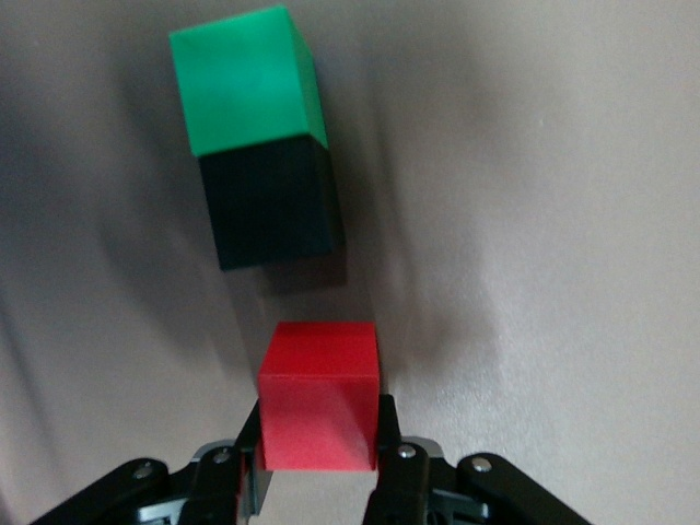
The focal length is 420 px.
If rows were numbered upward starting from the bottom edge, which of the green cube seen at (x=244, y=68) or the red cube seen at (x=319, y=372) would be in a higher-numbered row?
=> The green cube.
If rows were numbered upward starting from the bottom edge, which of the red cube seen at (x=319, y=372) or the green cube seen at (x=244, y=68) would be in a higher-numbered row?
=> The green cube.
